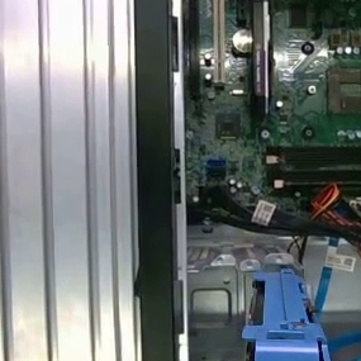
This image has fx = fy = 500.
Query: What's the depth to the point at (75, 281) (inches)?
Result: 18.5 in
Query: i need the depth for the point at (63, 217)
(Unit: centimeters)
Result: 47.3 cm
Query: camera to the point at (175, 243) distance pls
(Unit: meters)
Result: 0.292 m
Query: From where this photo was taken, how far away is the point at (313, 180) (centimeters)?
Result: 42.5 cm
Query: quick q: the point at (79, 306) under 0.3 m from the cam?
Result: nope
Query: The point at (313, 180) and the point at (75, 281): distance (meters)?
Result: 0.234 m
